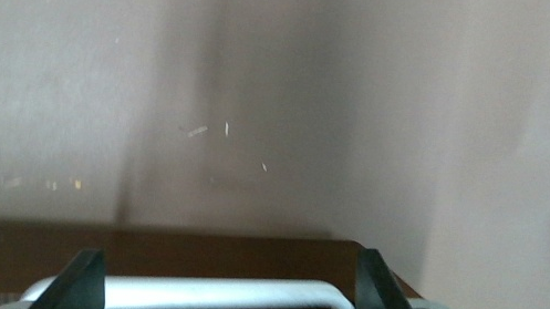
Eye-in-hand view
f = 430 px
Tell me if the white handle is further right than the fingers. True or false?
Answer:
false
How far away along the pointing direction is the white handle from the gripper fingertips?
Answer:
2.8 centimeters
